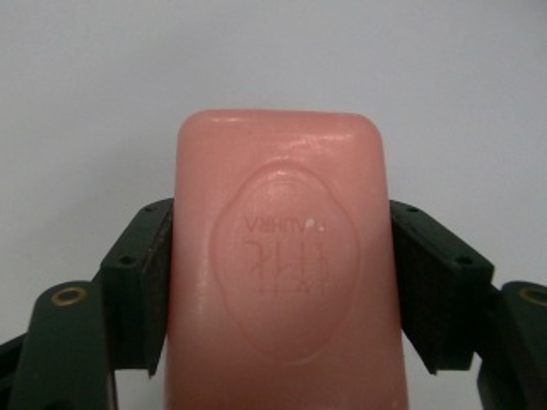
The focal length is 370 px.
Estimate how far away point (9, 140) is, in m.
0.170
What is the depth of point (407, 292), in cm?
8.1
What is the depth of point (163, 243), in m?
0.079
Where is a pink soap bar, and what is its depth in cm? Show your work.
Pixel: (284, 328)
Opposite edges: (173, 260), (392, 260)
Size in pixels = 392 − 173 = 219 px
True size ≈ 4.8 cm
Distance = focal length × true size / size in pixels = 370 × 4.8 / 219 = 8.1 cm
